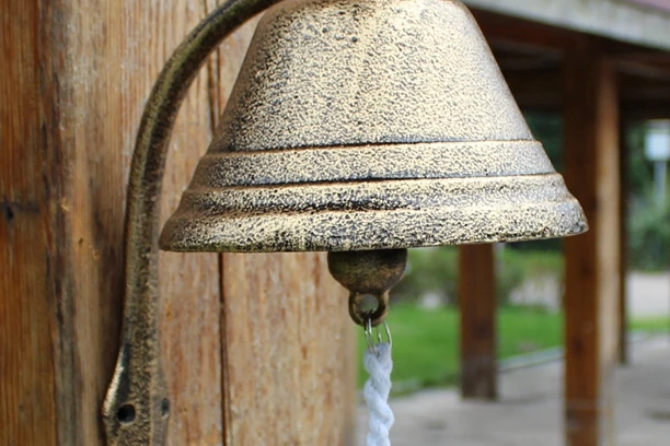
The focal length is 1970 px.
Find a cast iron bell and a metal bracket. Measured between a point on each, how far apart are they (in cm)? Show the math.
Cast iron bell: pixel (325, 163), depth ~ 63.7 cm
Metal bracket: pixel (141, 253), depth ~ 68.2 cm
Difference across the image ~ 6.9 cm
Depth difference = 68.2 - 63.7 = 4.5 cm
Total distance = sqrt(difference across the image**2 + depth difference**2) = sqrt(6.9**2 + 4.5**2) = 8.2 cm
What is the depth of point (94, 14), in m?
0.67
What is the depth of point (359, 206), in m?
0.63
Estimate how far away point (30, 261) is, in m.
0.66
